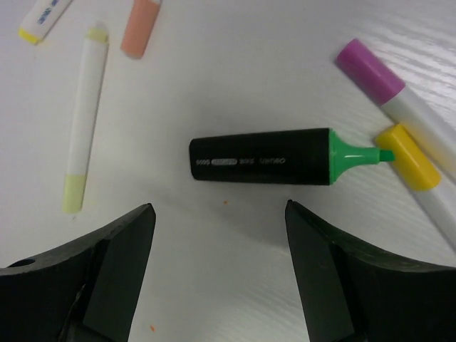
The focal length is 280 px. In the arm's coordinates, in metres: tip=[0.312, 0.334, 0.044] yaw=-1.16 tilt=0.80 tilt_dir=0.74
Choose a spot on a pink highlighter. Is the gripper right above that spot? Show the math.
Pink highlighter: at (144, 11)
Where the gripper would land: (228, 202)
Error right in the image ≈ -0.041 m
Error up in the image ≈ 0.106 m
Image right, in the arm's axes = (cos(yaw), sin(yaw)) = (cos(-1.16), sin(-1.16)) = (0.399, -0.917)
Image up, in the arm's axes = (-sin(yaw), cos(yaw)) = (0.917, 0.399)
Move = error right × image right + error up × image up = -0.041 × (0.399, -0.917) + 0.106 × (0.917, 0.399) = (0.081, 0.080) m
Goal = tip + move = (0.312, 0.334) + (0.081, 0.080) = (0.393, 0.414) m
Length of the move = √(0.081² + 0.080²) = 0.114 m
Lined up (within 0.02 m)? 0.114 ≥ 0.02, so no
